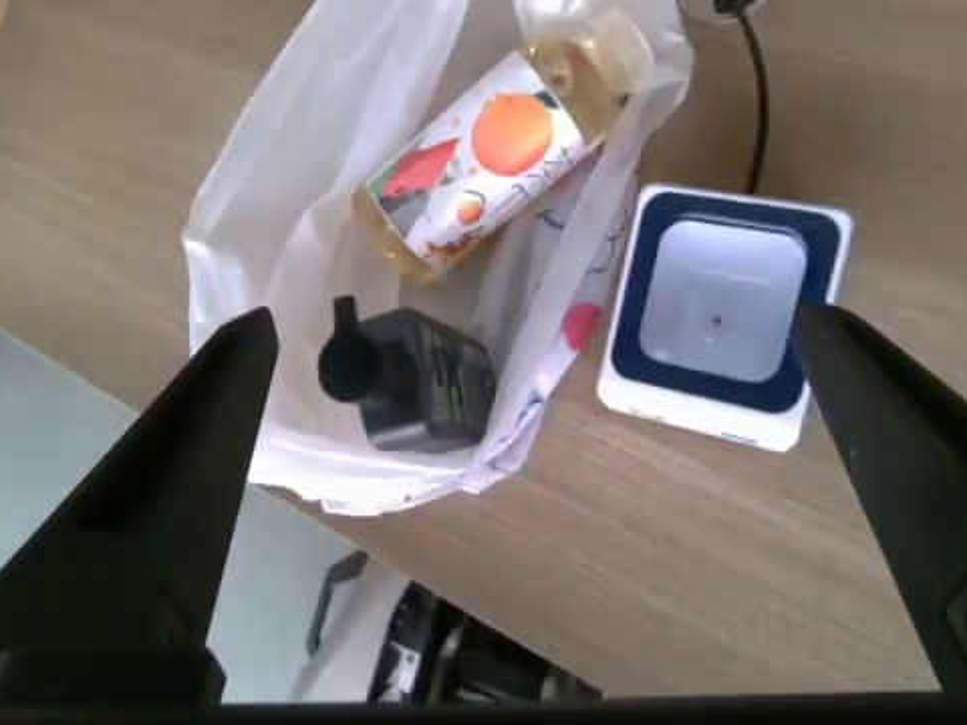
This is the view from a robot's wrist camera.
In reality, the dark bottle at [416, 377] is 64mm wide.
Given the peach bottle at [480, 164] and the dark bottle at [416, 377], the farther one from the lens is the peach bottle.
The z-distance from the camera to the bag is 381mm.
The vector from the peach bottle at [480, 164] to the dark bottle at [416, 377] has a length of 124mm.
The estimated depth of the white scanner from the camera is 293mm.
